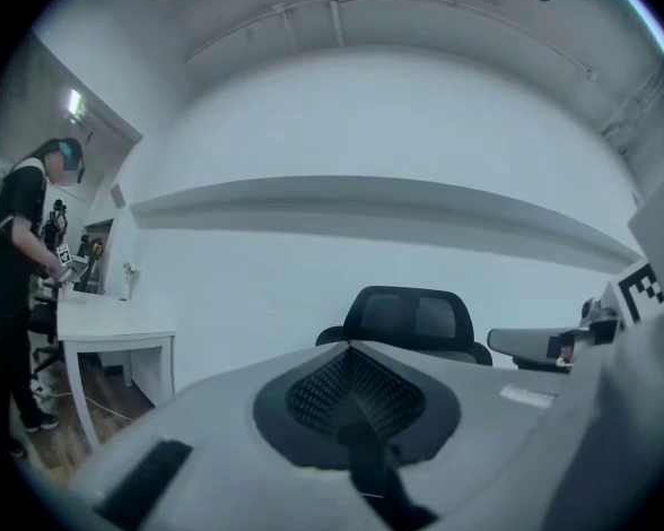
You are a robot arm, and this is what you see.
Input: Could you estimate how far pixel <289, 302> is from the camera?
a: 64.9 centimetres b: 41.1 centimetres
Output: a
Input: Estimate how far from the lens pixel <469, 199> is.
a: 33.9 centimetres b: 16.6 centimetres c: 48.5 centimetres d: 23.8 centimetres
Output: c
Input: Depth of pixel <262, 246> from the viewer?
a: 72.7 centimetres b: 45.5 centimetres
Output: a
